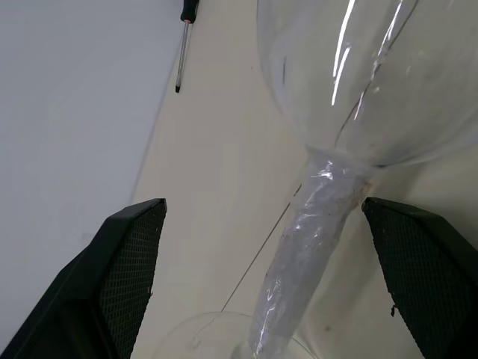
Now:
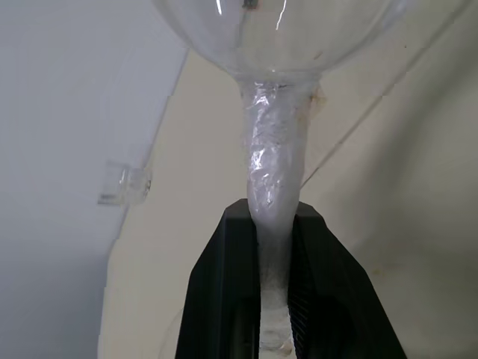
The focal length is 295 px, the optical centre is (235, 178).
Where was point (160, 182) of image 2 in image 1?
hidden
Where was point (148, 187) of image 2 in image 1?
hidden
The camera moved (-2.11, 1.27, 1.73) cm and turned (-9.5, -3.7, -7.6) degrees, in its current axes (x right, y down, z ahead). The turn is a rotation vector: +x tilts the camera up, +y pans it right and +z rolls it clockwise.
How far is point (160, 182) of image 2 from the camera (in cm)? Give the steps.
Match in image 1: hidden, so can't triangulate
Estimated depth ≈ 47.0 cm
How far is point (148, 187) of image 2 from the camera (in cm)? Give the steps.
Match in image 1: hidden, so can't triangulate
Estimated depth ≈ 51.2 cm
